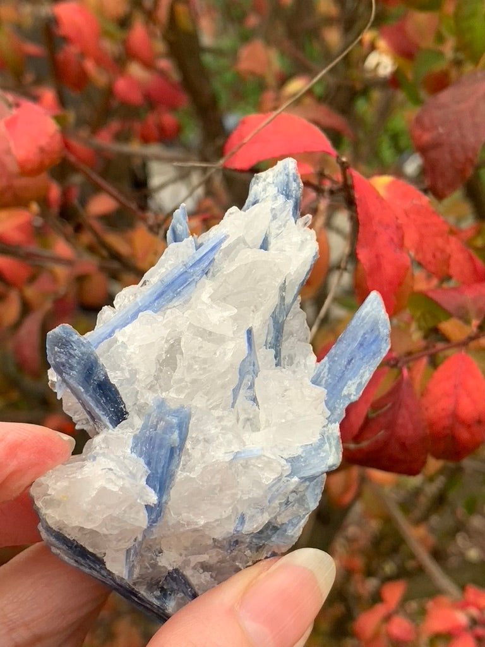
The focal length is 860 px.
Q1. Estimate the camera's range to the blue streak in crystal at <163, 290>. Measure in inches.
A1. 4.8 in

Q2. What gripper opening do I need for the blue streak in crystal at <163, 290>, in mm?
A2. 4 mm

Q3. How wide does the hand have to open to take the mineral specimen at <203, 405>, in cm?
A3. 4.4 cm

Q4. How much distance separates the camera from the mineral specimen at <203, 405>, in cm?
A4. 12.2 cm

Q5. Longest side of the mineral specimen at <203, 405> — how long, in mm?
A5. 65 mm

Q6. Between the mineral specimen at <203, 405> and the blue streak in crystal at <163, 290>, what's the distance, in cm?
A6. 1.7 cm

